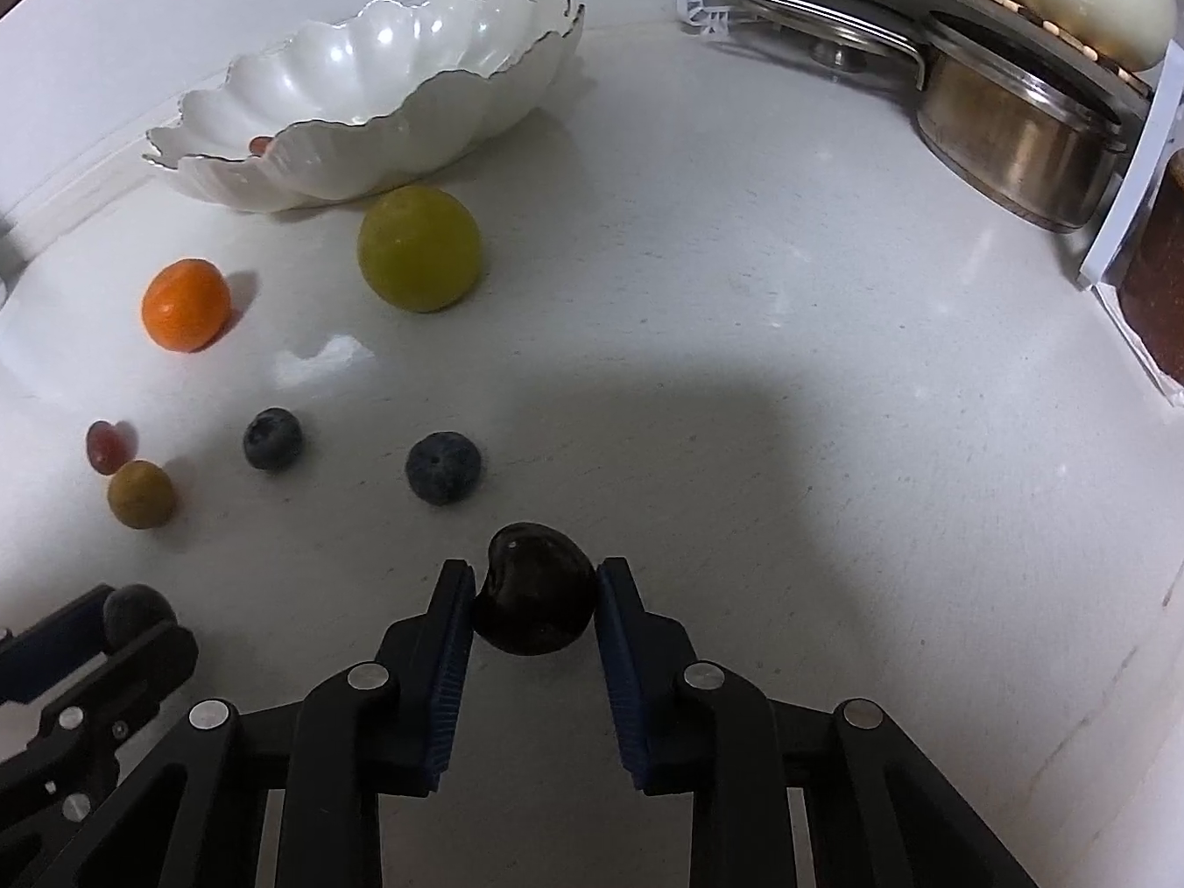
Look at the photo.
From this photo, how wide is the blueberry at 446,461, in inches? 0.9 in
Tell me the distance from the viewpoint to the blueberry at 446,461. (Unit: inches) 6.0 in
